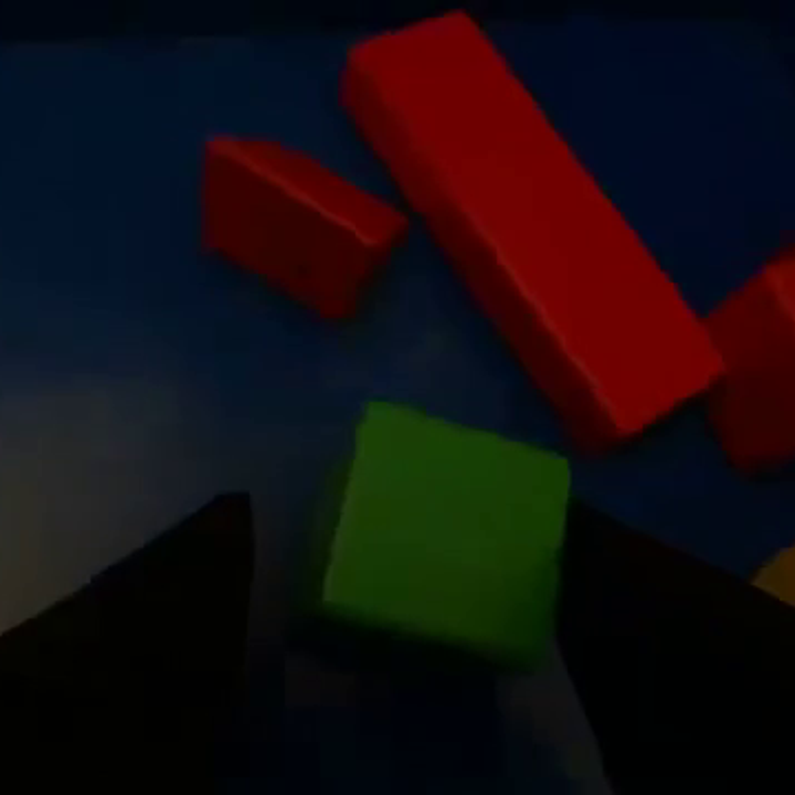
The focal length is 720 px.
The flat-faced red plastic block at (568, 283) sits 12cm from the camera.
From the viewpoint of this photo, the green block at (449, 511) is 9cm away.
The green block at (449, 511) measures 3cm across.
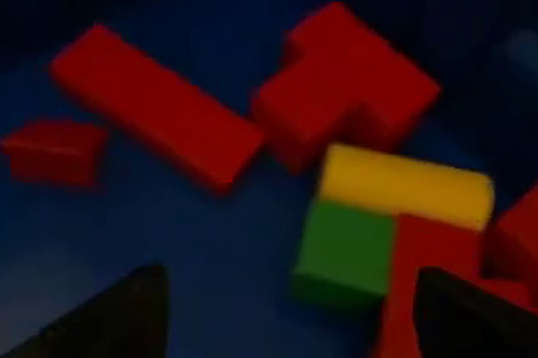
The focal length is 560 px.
The flat-faced red plastic block at (188, 127) sits 22cm from the camera.
From the viewpoint of this photo, the green block at (342, 270) is 19cm away.
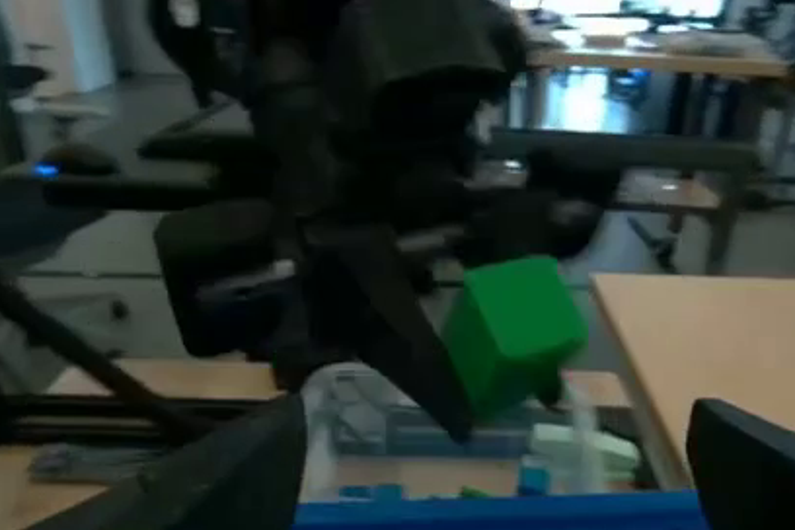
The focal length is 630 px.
The green block at (513, 332) sits 18cm from the camera.
